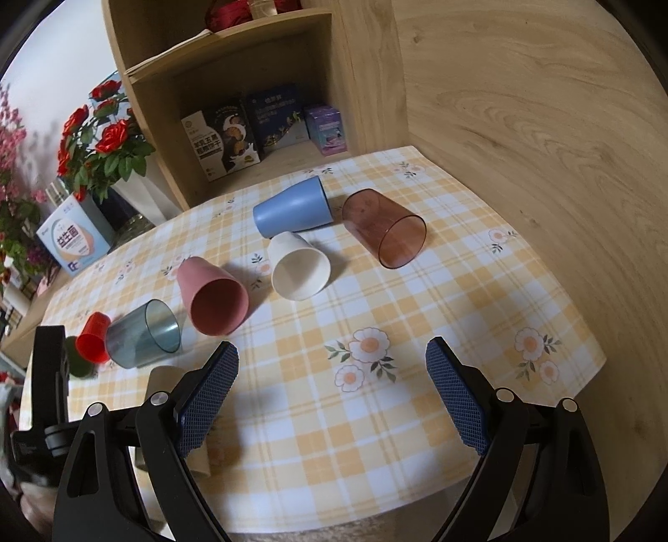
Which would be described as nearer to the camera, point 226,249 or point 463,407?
point 463,407

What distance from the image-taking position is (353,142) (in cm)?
55.1

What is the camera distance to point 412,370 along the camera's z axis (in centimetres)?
21.8

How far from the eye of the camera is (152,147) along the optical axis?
383 mm

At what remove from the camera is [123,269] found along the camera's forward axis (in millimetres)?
441

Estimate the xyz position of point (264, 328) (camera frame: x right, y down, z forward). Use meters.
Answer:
(-0.073, 0.058, 0.280)

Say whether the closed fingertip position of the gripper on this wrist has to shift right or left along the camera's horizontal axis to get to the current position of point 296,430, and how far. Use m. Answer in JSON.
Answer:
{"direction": "left", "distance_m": 0.031}

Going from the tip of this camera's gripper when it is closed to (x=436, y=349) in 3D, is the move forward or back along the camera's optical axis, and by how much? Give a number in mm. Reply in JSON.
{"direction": "back", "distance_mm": 28}

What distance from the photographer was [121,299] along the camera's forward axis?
373 millimetres

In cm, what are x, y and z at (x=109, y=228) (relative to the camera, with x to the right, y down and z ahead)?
(-71.5, -15.7, 60.0)

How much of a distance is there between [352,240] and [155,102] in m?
0.547

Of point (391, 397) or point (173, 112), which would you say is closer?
point (391, 397)

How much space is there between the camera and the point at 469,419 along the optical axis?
67 mm

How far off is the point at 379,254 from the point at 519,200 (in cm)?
23.0

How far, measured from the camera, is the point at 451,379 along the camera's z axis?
85 mm

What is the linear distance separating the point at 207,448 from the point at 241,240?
0.310 m

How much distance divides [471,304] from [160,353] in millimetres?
357

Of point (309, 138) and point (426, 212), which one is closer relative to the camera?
point (426, 212)

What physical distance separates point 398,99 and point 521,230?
381 mm

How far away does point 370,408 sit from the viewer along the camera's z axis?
203mm

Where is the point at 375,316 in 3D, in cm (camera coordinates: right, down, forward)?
(4.7, 4.1, 26.4)

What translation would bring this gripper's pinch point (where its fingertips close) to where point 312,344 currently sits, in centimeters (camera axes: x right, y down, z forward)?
(-1.9, 3.2, 12.7)

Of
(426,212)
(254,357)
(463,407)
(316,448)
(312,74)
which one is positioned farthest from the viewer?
(312,74)

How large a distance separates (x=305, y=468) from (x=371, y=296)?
0.190 meters

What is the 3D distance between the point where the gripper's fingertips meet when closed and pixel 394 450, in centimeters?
12.6

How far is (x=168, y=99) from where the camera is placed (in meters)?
0.451

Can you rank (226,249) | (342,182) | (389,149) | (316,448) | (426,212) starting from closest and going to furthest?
(316,448), (426,212), (226,249), (342,182), (389,149)
